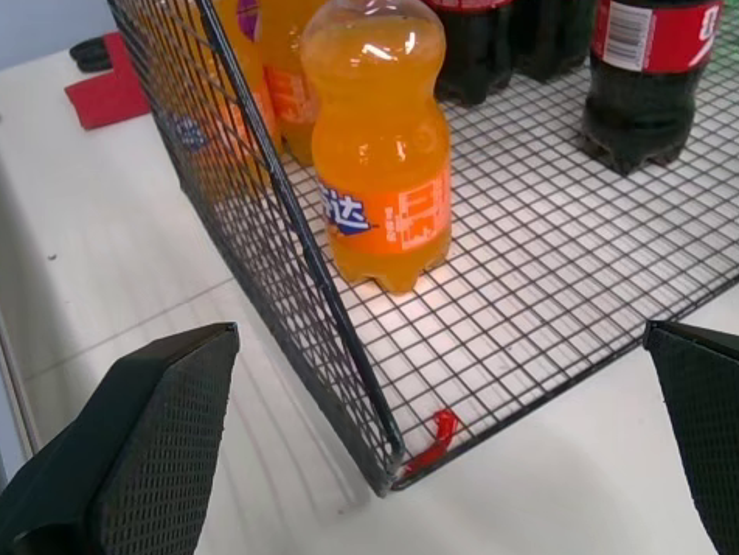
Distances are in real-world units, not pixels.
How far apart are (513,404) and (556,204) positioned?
135mm

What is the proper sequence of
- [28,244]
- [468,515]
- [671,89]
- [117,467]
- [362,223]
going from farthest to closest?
[28,244], [671,89], [362,223], [468,515], [117,467]

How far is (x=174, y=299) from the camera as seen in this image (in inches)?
12.60

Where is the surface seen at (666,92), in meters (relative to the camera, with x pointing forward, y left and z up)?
(0.306, -0.152, 0.094)

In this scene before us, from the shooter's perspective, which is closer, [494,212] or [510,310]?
[510,310]

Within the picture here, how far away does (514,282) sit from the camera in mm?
300

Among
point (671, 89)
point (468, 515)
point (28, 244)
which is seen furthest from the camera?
point (28, 244)

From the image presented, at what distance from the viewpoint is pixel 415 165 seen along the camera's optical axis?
252mm

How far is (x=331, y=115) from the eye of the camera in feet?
0.794

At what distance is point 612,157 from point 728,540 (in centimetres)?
29.7

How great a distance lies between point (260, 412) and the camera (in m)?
0.263

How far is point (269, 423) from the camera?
0.846 feet

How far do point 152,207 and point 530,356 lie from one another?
0.246 metres

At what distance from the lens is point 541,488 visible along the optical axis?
0.222 meters

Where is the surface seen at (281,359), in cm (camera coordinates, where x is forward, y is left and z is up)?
(28.1, 4.0, -3.8)

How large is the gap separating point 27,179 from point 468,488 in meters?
0.363

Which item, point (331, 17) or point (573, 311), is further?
point (573, 311)

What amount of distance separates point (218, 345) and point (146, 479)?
31 mm

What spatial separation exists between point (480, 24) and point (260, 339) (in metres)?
0.228

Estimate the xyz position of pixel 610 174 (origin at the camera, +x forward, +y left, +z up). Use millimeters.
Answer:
(349, -139, 59)

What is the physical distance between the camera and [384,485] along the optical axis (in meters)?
0.220

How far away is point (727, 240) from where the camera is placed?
0.989 ft

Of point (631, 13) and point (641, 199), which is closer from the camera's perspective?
point (631, 13)
